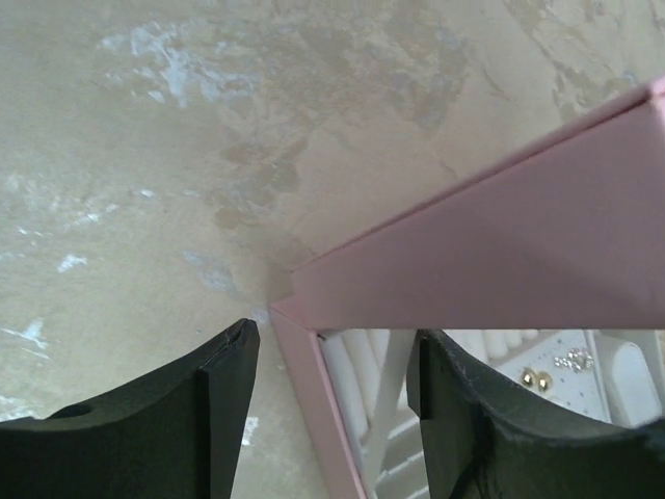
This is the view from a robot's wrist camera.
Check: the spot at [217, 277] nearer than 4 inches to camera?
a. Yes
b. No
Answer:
b. No
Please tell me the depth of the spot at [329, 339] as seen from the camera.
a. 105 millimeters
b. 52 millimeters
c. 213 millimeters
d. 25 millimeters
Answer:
c. 213 millimeters
